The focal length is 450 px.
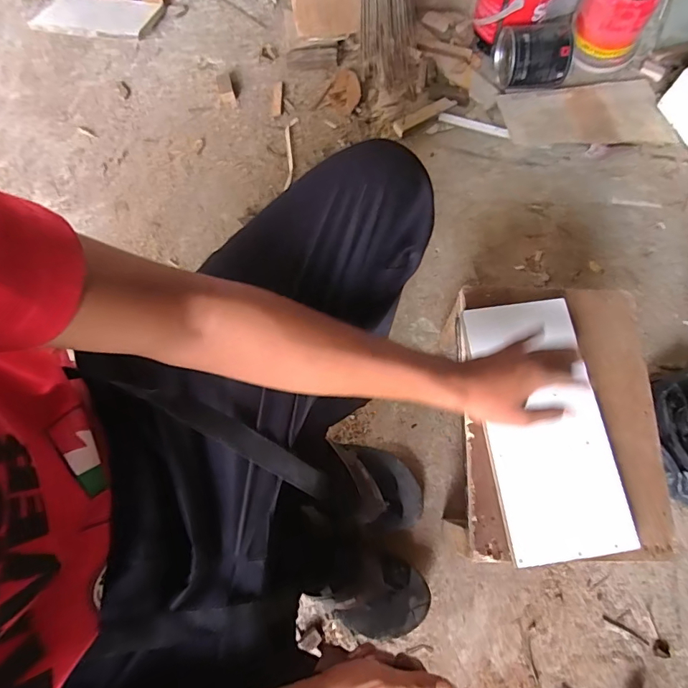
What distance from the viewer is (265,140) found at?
0.964m

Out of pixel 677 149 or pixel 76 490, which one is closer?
pixel 76 490

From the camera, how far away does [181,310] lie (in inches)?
12.38

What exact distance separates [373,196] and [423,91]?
653 millimetres

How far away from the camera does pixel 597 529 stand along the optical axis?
44.8cm

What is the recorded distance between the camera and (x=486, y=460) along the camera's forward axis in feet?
1.609

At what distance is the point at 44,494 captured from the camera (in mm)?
317

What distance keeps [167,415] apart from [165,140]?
0.807 m

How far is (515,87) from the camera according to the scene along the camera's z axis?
0.884 m

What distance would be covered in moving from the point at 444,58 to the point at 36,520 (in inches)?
41.23

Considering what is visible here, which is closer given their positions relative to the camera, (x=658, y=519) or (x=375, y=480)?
(x=658, y=519)

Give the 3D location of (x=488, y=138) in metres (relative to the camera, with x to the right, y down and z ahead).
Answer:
(0.299, -0.421, 0.887)

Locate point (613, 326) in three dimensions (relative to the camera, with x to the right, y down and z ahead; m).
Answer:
(0.333, -0.022, 0.520)

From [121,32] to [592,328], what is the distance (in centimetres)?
115.2

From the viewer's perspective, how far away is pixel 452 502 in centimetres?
67.1

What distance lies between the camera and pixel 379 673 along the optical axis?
0.364 metres

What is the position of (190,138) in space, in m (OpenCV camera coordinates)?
(-0.317, -0.432, 0.972)

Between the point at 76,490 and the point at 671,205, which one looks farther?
the point at 671,205

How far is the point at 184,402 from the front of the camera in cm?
39.1

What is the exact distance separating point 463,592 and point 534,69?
0.957m

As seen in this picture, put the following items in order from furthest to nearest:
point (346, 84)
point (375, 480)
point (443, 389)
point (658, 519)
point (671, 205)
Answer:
point (346, 84) > point (671, 205) > point (375, 480) > point (658, 519) > point (443, 389)

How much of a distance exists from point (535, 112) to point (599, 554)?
2.718 ft

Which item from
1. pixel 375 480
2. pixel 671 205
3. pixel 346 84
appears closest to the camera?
pixel 375 480
